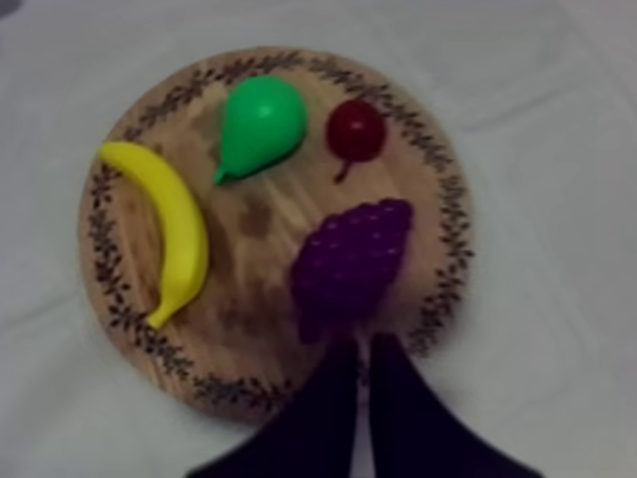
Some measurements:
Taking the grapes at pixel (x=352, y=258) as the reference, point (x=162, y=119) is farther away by 7.2 centimetres.
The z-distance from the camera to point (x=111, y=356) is 37.7 centimetres.
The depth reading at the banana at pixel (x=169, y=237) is 37.9 centimetres.
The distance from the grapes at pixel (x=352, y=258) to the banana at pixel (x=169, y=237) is 13.0 centimetres.
